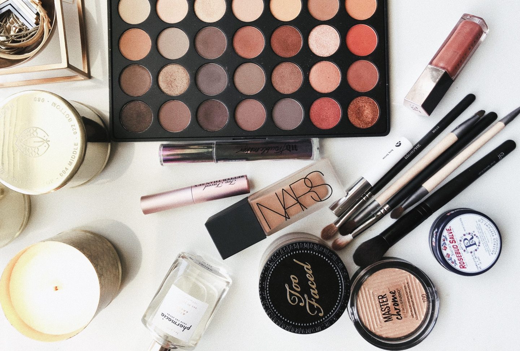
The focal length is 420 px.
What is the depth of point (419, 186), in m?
0.329
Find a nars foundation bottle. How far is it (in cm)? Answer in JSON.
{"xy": [274, 208], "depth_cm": 32.4}
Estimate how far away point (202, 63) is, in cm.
34.3
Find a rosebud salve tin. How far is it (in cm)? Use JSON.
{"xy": [465, 242], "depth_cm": 32.9}
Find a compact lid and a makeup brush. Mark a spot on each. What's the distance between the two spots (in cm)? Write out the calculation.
Compact lid: pixel (304, 287), depth ≈ 31.4 cm
Makeup brush: pixel (410, 187), depth ≈ 32.8 cm
Gap across the image ≈ 11.3 cm
Depth gap = 32.8 - 31.4 = 1.4 cm
Distance = √(gap across the image² + depth gap²) = √(11.3² + 1.4²) = 11.4 cm
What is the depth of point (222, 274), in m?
0.346
